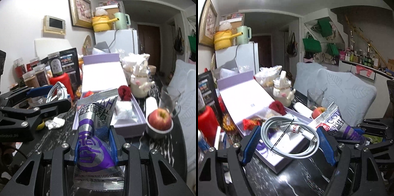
> between the table at pixel (296,177) and the spot at (258,80) which is further from camera
(A) the table at pixel (296,177)
(B) the spot at (258,80)
B
> Find the distance between the spot at (332,170) and the camera.
(A) 8.0in
(B) 3.6in
(C) 17.5in
A
> how far away is the spot at (274,33) from the camera in this shot
(A) 261.8in
(B) 121.7in
B
